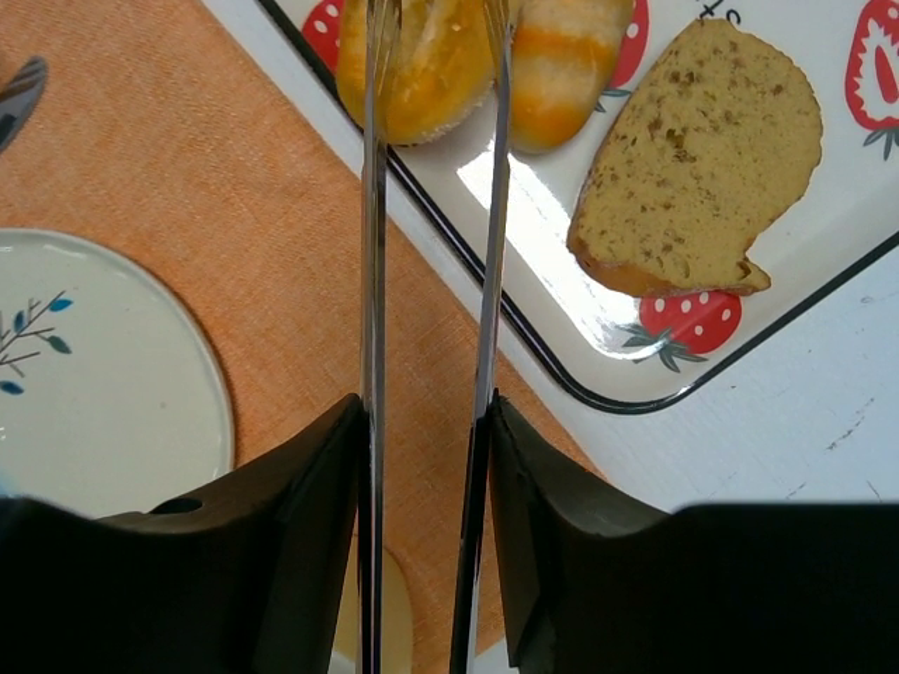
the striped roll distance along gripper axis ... 0.15 m
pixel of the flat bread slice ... (698, 153)
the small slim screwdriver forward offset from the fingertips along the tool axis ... No small slim screwdriver visible
